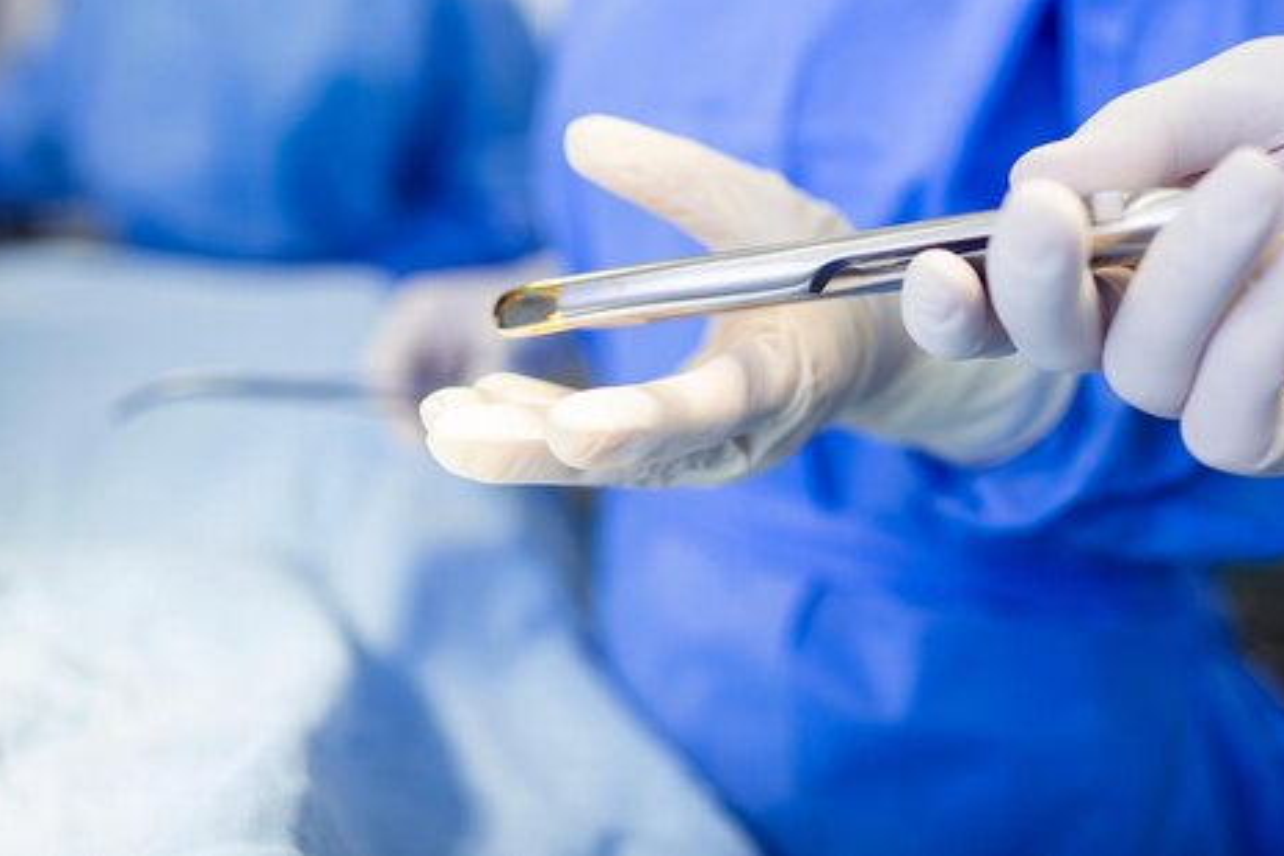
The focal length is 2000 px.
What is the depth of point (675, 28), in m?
0.682
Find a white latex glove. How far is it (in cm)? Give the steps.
Pixel: (738, 360)
Opposite edges: (429, 399), (1070, 382)
Span in the image = sqrt((1070 - 429)^2 + (399 - 382)^2) = 641 px
Real span: about 17.0 cm
Distance from the camera = focal length * real span / span in the image = 2000 * 17.0 / 641 = 53.0 cm
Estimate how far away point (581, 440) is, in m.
0.459
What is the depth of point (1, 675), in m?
0.561
